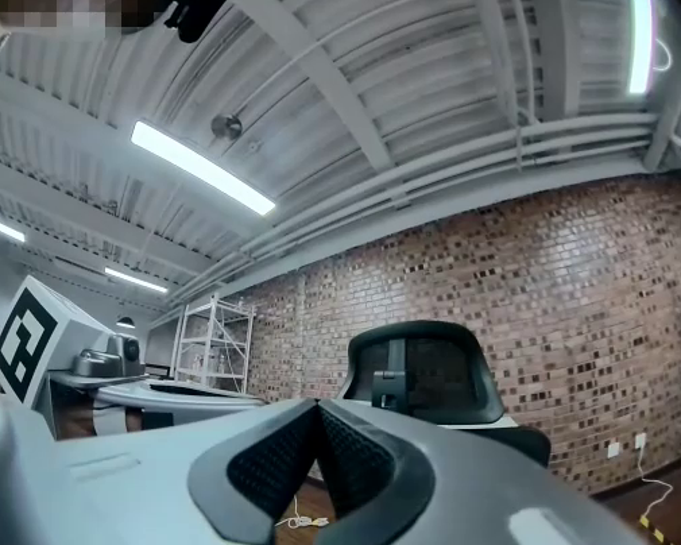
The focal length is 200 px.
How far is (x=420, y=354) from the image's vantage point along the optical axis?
35.6cm

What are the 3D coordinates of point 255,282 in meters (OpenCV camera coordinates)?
(-1.275, 0.136, 2.905)

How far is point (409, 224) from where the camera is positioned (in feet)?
6.286

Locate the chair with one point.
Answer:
(426, 373)

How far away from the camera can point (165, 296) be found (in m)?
3.990

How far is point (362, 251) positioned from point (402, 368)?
1.805 m

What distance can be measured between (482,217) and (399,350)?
173.6cm

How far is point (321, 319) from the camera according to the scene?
201.4 cm

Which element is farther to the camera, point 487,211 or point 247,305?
point 247,305

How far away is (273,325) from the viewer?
2.355 metres

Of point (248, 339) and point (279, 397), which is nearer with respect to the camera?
point (279, 397)

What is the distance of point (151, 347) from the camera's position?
13.445ft

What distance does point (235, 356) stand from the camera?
245.8cm

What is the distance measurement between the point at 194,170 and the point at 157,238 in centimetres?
237.5

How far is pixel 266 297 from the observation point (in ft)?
8.694

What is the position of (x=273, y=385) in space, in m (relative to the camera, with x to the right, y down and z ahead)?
(-0.745, 1.255, 1.988)

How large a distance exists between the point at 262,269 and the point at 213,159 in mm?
1929
